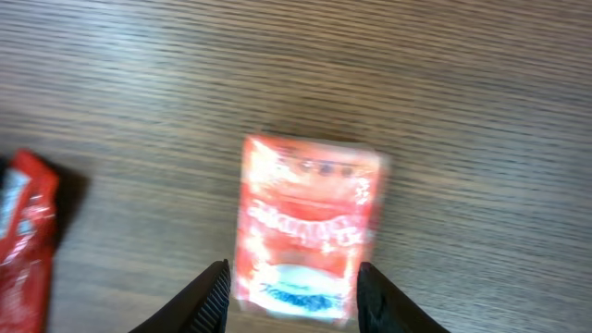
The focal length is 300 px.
Question: So if I just push forward from here, do I pass within 0.71 inches of the red packet @ x=305, y=227? Reply YES or NO.
Answer: YES

